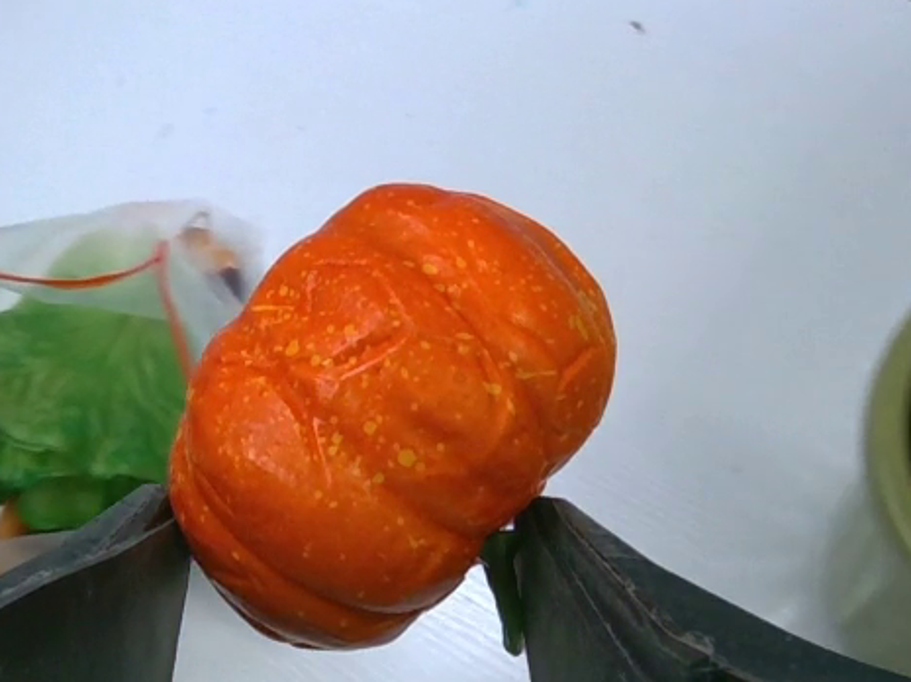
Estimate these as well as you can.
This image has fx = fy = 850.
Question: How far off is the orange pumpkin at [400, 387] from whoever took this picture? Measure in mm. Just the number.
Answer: 115

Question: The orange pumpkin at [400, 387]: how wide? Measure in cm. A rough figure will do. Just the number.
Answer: 5

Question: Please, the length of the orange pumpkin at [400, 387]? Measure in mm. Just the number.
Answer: 73

